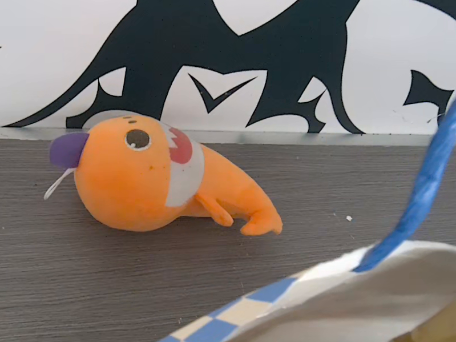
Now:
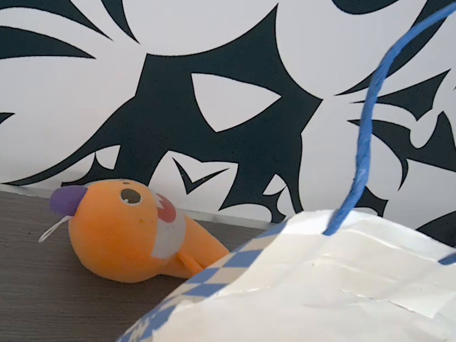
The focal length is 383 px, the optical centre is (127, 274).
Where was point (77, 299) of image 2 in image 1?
[92, 253]
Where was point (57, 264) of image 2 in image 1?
[68, 216]
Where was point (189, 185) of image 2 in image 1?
[210, 103]
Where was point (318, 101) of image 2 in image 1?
out of view
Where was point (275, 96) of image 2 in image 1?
out of view
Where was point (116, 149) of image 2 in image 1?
[121, 73]
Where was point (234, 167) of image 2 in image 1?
[262, 74]
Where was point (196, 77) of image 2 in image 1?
out of view
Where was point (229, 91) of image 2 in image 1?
out of view
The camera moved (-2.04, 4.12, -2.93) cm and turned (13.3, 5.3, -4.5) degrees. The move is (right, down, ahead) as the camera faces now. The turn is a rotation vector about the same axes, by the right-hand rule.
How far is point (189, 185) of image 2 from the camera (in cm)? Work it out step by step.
Same point in image 1: (210, 103)
Lens distortion: small, but non-square pixels can throw off triangulation
Depth ≈ 54.8 cm
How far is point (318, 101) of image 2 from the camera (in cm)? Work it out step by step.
Same point in image 1: out of view, so can't triangulate
Depth ≈ 47.4 cm
